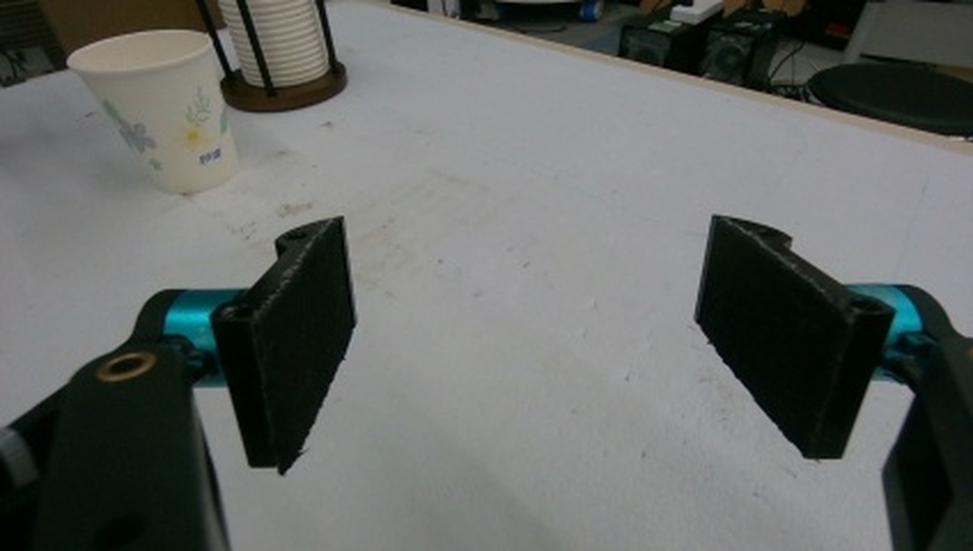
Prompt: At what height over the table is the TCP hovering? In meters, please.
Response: around 0.089 metres

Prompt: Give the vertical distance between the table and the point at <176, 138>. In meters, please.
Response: around 0.038 metres

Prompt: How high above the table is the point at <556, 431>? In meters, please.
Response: around 0.000 metres

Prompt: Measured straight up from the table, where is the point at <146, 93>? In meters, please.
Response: around 0.067 metres

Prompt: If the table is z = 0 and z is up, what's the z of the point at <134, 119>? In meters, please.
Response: around 0.053 metres

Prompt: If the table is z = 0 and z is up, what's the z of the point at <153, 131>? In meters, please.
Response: around 0.045 metres

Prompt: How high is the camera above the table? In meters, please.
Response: around 0.170 metres

